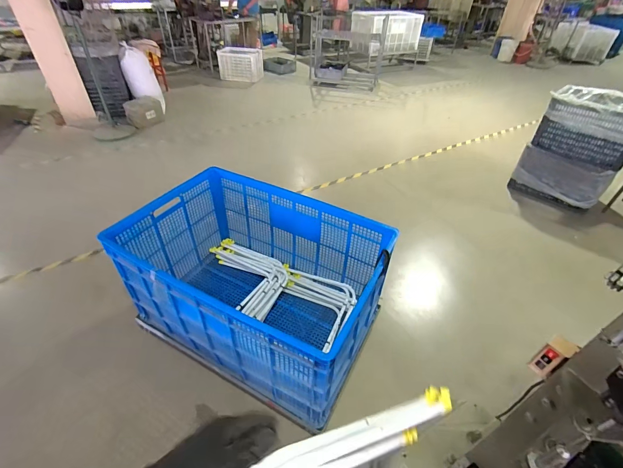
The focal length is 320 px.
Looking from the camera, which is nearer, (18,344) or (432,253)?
(18,344)

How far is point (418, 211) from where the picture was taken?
2.63 metres

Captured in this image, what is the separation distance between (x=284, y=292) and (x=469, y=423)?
3.462ft

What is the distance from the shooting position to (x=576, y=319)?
4.629 feet

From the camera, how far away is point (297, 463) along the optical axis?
1.212ft

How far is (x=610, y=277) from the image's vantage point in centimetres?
71.4

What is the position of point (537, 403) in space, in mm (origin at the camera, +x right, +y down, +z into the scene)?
(543, 408, 767)

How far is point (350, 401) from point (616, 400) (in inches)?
71.93

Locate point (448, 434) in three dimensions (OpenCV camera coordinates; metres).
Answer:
(0.572, 0.839, 1.333)

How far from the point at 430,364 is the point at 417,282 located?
73.3 centimetres

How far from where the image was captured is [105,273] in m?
2.10

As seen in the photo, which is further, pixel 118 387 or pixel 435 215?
pixel 435 215

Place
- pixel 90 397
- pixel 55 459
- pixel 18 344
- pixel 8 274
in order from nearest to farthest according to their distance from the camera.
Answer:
pixel 55 459
pixel 90 397
pixel 18 344
pixel 8 274

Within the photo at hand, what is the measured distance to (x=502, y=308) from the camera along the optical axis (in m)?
1.83

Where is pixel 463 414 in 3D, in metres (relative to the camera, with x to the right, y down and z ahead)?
(0.669, 0.792, 1.400)

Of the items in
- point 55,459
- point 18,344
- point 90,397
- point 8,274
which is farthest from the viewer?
point 8,274

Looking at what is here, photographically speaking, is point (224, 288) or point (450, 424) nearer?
point (450, 424)

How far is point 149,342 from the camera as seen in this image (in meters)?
1.61

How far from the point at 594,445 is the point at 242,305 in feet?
4.48

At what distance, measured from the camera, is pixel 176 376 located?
4.875 ft

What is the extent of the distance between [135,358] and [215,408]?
18.60 inches

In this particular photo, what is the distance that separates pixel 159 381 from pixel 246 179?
1.06m

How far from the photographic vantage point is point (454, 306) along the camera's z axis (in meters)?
2.12
